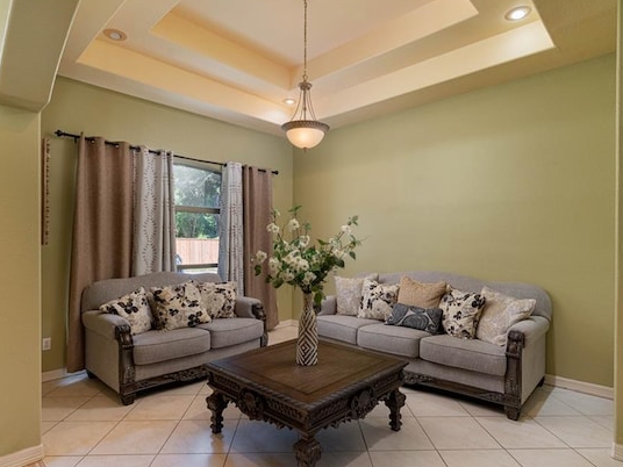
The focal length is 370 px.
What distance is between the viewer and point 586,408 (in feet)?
9.63

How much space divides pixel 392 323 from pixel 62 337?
325 centimetres

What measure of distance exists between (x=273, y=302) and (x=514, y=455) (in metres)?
3.58

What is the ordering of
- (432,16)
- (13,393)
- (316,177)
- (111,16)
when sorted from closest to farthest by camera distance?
1. (13,393)
2. (111,16)
3. (432,16)
4. (316,177)

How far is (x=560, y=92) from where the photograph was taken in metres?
3.41

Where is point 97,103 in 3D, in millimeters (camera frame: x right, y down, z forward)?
(-2222, -1341, 3813)

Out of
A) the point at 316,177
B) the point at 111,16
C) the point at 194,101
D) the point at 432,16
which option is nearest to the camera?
the point at 111,16

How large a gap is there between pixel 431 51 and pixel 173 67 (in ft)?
8.75

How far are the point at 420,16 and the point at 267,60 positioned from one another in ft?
5.64

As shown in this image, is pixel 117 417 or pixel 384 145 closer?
pixel 117 417

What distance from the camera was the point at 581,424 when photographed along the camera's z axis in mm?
2660

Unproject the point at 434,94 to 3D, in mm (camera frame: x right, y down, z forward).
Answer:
(1344, -1522, 4041)

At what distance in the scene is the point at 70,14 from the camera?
1704mm

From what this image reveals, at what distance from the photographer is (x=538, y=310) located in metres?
3.35

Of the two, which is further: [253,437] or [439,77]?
[439,77]

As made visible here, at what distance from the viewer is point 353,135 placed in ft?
16.5

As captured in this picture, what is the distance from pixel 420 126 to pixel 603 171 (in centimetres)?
186

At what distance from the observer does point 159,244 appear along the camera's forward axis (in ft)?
13.6

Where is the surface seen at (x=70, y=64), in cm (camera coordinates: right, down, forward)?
(-218, -153, 334)

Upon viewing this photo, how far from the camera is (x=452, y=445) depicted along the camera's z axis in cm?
239

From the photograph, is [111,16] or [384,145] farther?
[384,145]

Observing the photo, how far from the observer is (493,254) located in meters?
3.79

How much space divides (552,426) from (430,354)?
95 cm
